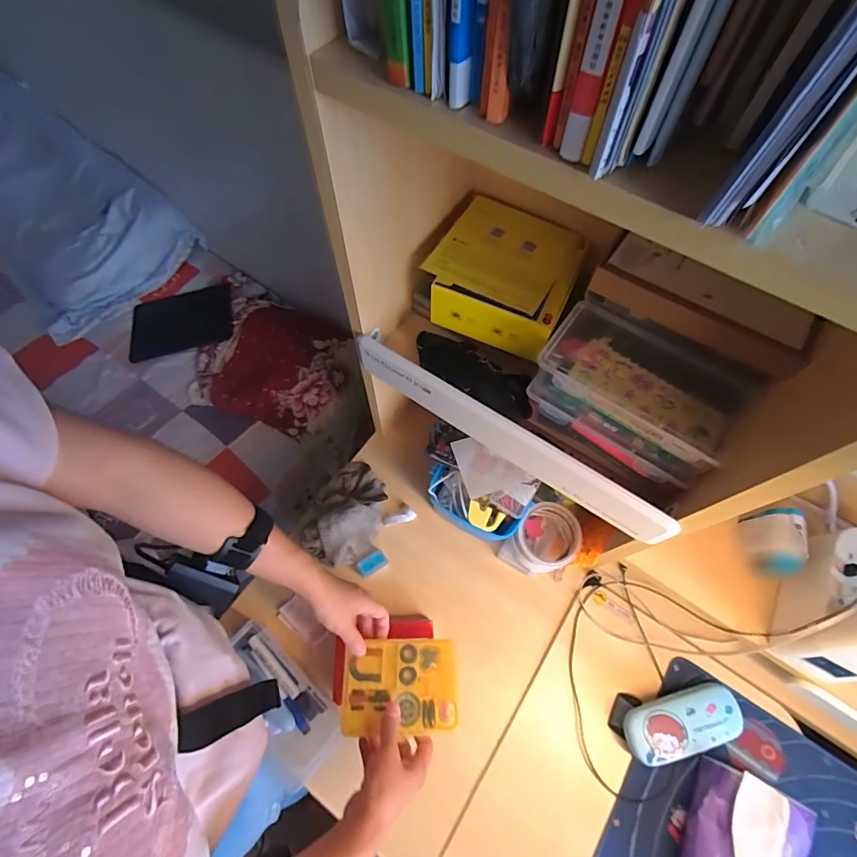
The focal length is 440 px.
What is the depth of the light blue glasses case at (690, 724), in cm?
56.4
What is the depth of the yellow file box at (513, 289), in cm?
50.6
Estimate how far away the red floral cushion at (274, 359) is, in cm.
101.4
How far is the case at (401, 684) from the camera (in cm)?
53.1
